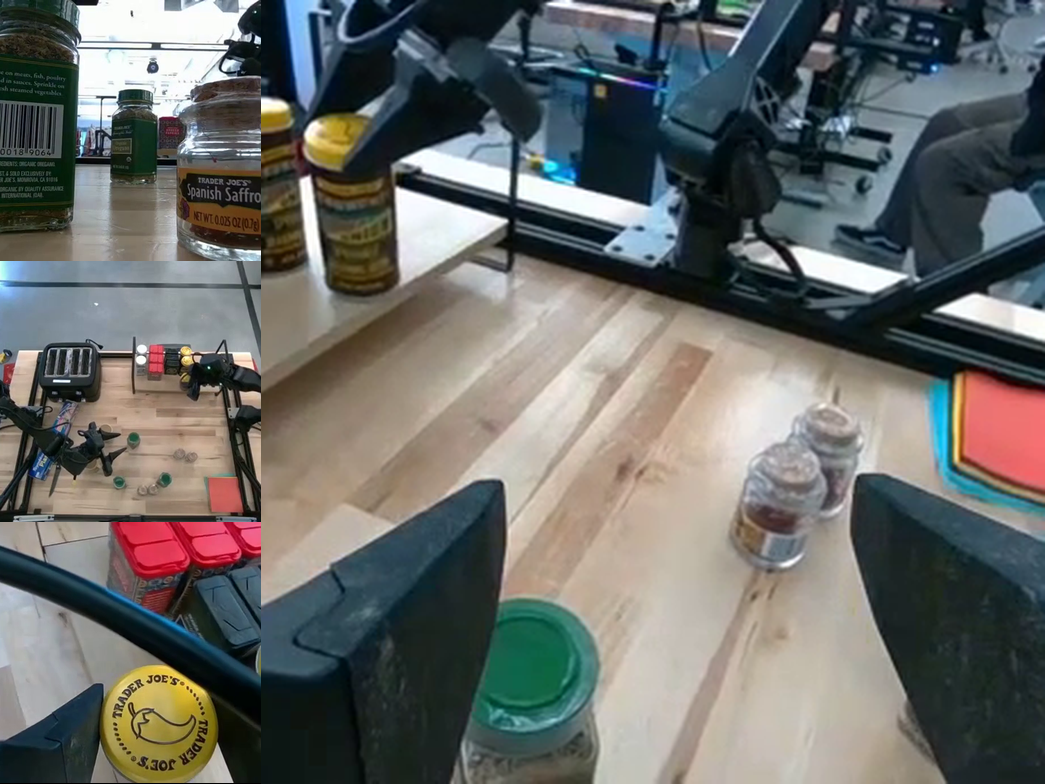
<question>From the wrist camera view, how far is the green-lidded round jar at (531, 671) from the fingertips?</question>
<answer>about 0.122 m</answer>
